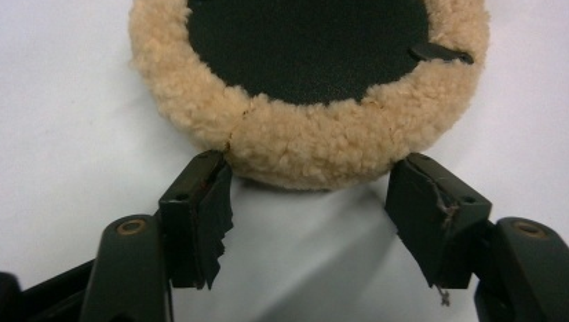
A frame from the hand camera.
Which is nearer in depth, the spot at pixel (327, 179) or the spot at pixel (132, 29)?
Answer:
The spot at pixel (327, 179), I think.
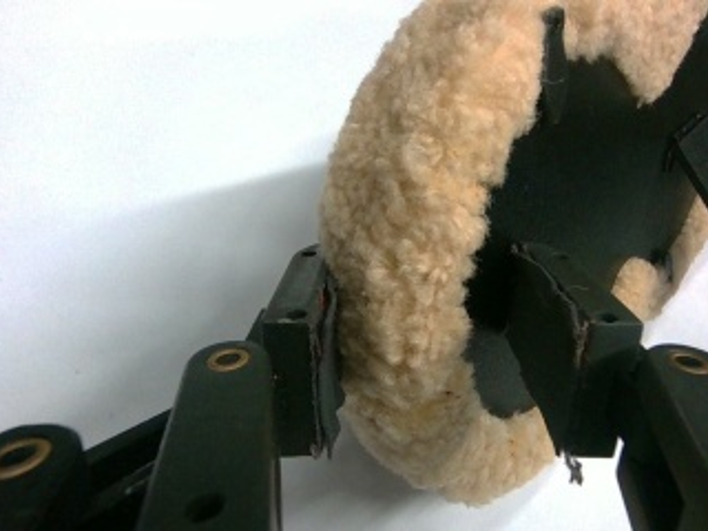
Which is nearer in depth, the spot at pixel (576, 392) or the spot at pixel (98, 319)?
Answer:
The spot at pixel (576, 392), I think.
